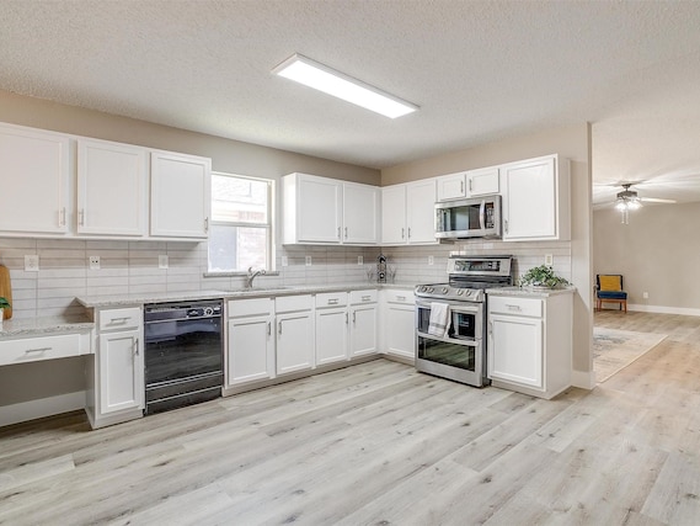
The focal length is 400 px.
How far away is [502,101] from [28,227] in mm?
3683

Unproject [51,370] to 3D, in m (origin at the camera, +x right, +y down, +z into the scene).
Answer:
(-2.35, 0.84, 3.26)

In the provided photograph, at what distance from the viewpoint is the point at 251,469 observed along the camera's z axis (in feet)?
7.83

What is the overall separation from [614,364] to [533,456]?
9.25 ft

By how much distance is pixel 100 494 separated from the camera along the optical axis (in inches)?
85.7

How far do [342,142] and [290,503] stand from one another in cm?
340

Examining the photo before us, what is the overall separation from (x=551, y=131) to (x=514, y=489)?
3.24 metres

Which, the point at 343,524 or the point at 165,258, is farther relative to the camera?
the point at 165,258

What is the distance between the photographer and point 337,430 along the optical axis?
2.89 metres

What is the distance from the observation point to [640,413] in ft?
10.2

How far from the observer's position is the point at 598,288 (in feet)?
29.5

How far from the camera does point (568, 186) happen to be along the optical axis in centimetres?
370

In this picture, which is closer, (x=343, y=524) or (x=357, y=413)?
(x=343, y=524)

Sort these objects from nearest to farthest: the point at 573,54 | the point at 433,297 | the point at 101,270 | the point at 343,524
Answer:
the point at 343,524 → the point at 573,54 → the point at 101,270 → the point at 433,297

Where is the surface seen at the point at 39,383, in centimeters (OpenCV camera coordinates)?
(-240, 94, 322)

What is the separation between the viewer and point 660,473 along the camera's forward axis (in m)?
2.23

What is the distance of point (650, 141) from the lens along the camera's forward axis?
13.6 feet

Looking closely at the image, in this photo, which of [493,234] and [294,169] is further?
[294,169]

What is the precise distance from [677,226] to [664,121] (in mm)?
6232

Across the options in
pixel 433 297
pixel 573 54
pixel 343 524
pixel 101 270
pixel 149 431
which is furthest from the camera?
pixel 433 297

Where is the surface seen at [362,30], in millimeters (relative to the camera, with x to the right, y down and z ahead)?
(71, -1283, 2224)

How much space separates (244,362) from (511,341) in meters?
2.43

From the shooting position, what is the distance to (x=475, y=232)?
4.11m
